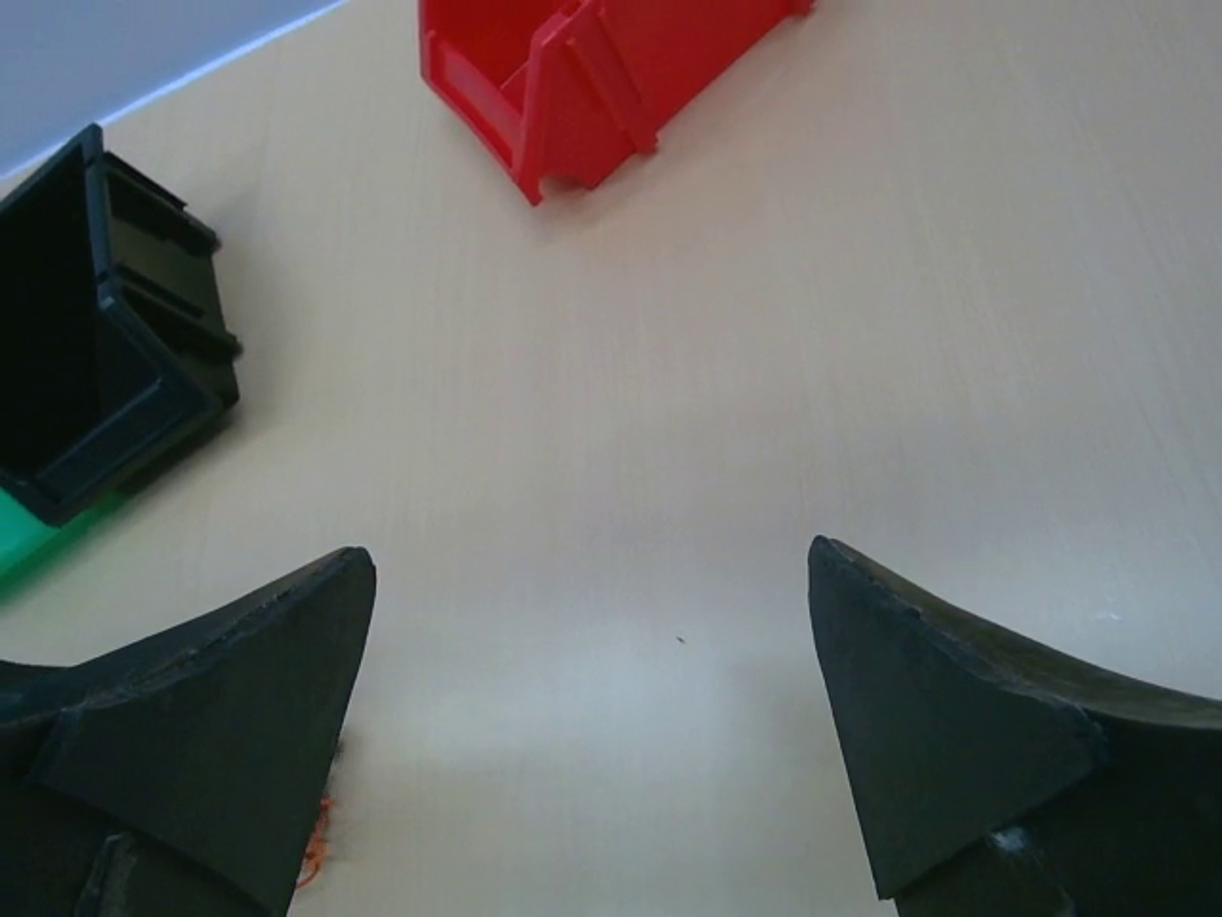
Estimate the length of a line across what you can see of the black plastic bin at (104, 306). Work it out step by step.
True span ≈ 17.4 cm
Edges: (120, 161), (120, 482)
Span in pixels = 482 − 161 = 321 px
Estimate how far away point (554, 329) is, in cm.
33.0
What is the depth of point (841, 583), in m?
0.128
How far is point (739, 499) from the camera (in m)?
0.271
